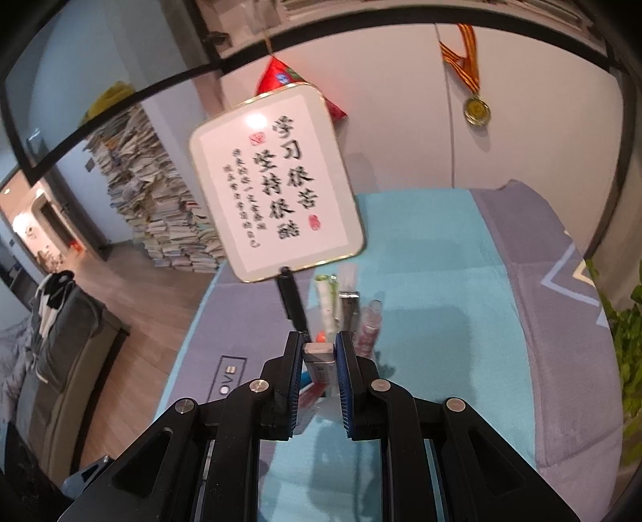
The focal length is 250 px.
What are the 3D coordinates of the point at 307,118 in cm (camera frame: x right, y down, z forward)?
(-1.4, -19.1, 26.0)

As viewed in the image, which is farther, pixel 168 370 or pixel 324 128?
pixel 168 370

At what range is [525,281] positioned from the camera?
22.1cm

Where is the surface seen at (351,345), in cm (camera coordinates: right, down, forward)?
(1.5, 3.2, 10.8)

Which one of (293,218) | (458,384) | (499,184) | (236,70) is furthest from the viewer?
(499,184)

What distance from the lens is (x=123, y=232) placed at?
1.99 metres

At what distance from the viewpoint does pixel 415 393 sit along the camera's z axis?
0.20 meters

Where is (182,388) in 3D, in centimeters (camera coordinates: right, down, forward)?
(-17.7, 14.9, 26.1)

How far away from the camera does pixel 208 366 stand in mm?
276

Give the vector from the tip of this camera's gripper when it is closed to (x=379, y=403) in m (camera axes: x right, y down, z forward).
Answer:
(0.019, 0.006, -0.057)

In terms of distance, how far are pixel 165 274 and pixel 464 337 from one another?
1702 millimetres

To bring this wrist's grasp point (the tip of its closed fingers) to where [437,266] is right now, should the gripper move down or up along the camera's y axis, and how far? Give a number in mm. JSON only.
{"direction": "up", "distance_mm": 46}

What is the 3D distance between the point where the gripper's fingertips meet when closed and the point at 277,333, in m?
0.17

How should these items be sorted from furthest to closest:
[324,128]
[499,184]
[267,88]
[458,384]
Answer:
[499,184] > [267,88] > [324,128] > [458,384]

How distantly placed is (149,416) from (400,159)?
1347 mm

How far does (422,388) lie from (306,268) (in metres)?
0.21

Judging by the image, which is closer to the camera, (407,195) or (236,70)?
(407,195)

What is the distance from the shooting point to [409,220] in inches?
13.61

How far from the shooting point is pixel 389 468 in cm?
4.6

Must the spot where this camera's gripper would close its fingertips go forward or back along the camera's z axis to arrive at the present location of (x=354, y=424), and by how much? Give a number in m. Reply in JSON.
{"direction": "back", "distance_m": 0.062}

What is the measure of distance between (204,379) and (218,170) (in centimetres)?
27.0

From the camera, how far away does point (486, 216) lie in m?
0.31

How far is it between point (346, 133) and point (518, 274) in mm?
457

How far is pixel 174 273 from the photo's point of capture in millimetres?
1409

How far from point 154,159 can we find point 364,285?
947 millimetres

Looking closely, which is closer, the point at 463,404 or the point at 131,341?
the point at 463,404

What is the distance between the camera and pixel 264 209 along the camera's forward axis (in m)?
0.31
